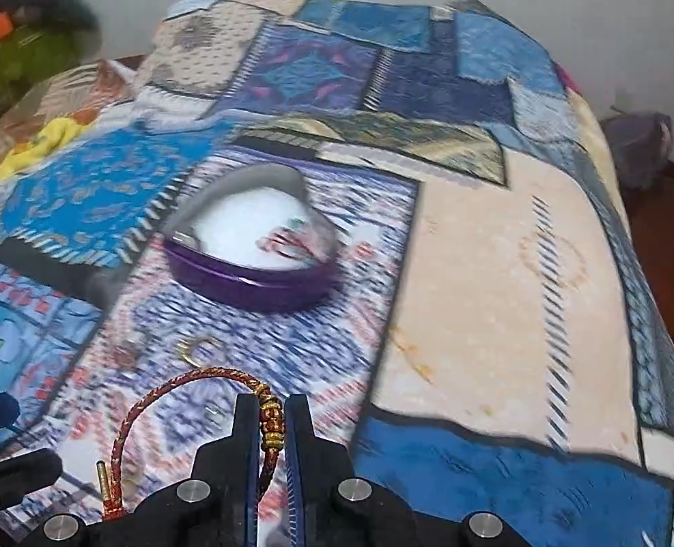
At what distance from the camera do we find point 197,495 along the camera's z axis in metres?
0.070

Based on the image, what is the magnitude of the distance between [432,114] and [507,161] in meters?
0.179

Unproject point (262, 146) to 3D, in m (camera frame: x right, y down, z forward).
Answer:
(-0.058, -0.105, 0.333)

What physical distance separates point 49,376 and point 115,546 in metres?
0.193

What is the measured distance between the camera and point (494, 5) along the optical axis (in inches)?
45.47

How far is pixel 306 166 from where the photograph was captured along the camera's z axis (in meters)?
0.323

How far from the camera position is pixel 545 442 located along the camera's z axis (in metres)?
0.178

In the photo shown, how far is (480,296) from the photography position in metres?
0.247

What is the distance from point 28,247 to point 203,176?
0.485ft

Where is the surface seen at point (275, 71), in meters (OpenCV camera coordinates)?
(-0.079, -0.297, 0.567)

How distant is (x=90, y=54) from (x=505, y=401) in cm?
200.1

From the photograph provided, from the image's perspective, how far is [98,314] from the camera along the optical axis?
232mm

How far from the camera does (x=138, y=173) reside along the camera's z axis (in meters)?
0.340

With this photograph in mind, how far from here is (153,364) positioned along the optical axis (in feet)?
0.654

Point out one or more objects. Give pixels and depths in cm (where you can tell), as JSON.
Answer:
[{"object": "purple heart-shaped tin", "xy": [253, 263], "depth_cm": 22.3}, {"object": "red-and-gold braided bracelet", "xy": [168, 406]}]

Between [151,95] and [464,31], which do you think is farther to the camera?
[464,31]

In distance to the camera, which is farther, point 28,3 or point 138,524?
point 28,3

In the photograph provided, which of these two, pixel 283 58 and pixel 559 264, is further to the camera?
pixel 283 58
